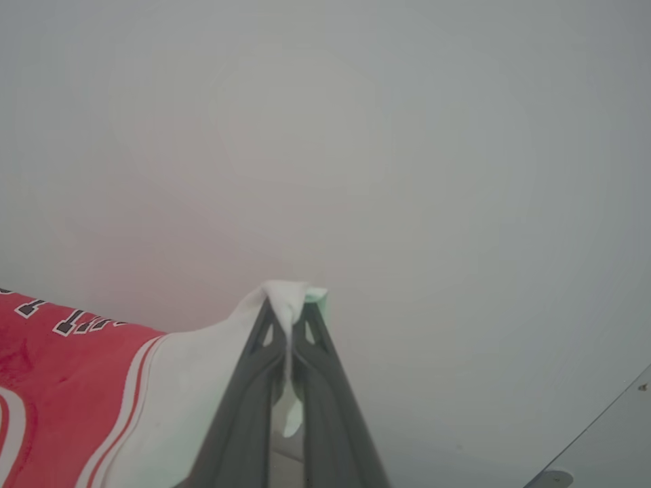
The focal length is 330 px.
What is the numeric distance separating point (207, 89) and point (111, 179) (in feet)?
0.48

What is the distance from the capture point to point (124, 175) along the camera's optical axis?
1.109 feet

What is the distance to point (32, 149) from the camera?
1.081ft

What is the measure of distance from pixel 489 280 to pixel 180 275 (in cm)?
33.8

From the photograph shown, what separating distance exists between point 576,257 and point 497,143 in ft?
0.45

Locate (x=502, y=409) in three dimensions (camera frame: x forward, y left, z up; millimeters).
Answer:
(423, -208, -196)

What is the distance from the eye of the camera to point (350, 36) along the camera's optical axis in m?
0.30

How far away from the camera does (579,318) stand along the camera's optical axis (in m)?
0.37

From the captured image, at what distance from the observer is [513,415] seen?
0.42m

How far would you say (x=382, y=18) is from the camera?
0.29m

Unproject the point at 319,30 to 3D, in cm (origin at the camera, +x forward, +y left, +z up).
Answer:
(29.5, 0.5, 18.8)

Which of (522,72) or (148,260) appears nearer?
(522,72)

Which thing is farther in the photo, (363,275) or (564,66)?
(363,275)

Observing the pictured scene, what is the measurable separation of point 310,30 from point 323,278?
0.794 feet

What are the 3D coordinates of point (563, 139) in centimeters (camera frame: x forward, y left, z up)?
(30.9, -20.2, 8.9)

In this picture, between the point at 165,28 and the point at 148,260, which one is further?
the point at 148,260

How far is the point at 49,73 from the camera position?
0.30 m

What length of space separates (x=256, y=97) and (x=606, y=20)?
0.29m

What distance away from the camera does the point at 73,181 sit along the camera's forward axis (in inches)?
13.50

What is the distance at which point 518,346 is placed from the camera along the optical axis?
38.9 centimetres

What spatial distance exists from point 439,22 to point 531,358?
0.35 m
